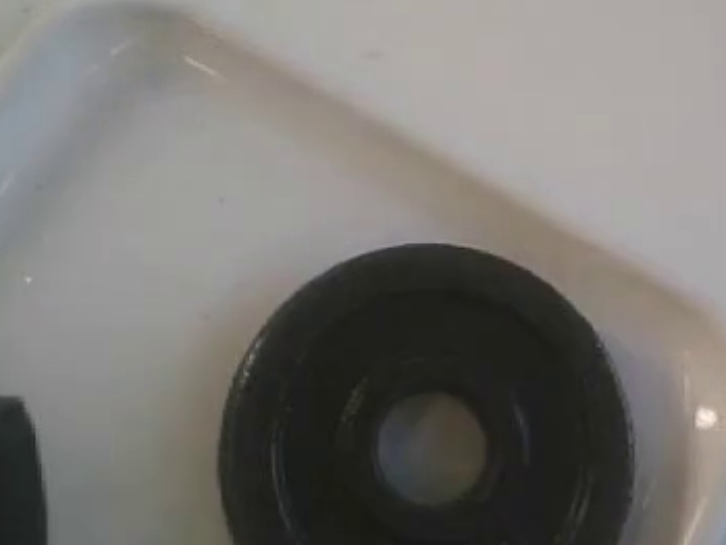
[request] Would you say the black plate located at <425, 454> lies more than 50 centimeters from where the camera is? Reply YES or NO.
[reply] NO.
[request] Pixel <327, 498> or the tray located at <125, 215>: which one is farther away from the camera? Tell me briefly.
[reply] Probably the tray located at <125, 215>.
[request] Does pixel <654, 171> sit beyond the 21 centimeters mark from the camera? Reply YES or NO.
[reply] YES.
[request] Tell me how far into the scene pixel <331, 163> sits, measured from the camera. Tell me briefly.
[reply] The depth is 26.1 centimeters.
